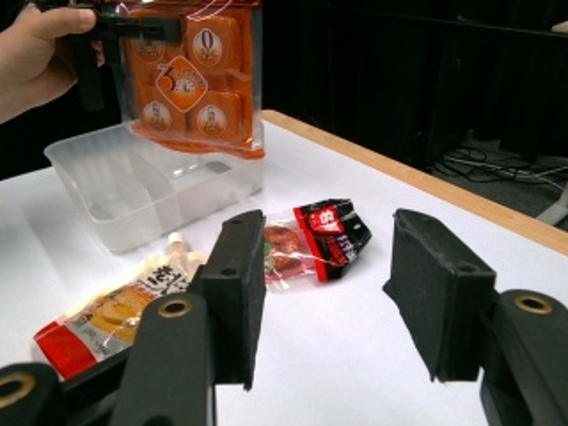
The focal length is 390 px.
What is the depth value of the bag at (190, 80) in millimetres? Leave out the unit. 428
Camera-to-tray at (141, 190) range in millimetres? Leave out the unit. 535
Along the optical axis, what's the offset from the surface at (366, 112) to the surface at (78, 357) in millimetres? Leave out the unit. -1496
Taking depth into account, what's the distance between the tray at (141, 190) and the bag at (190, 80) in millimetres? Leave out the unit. 182
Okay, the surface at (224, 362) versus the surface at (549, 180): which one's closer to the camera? surface at (224, 362)
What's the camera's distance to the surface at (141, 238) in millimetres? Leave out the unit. 434
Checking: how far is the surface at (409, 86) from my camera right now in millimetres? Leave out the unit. 1609
